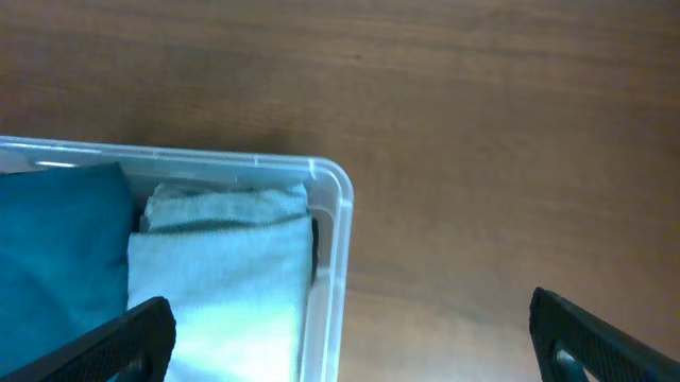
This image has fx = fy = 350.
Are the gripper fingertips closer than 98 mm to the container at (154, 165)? nope
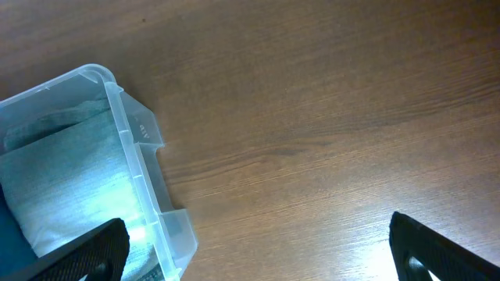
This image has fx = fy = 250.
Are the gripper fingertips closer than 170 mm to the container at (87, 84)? nope
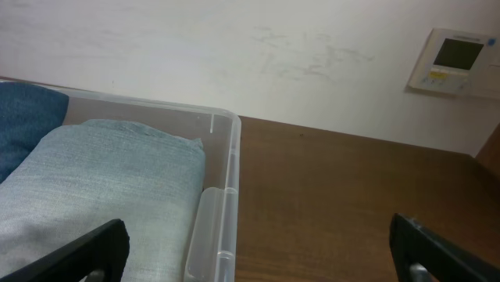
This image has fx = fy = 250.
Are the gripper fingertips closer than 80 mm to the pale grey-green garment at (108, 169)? nope
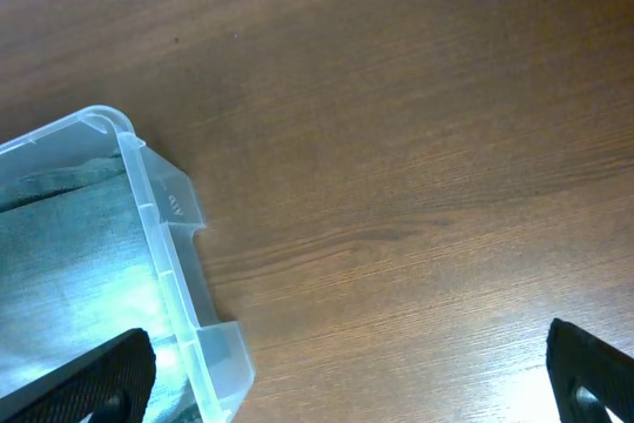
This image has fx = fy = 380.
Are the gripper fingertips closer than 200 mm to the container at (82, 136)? nope
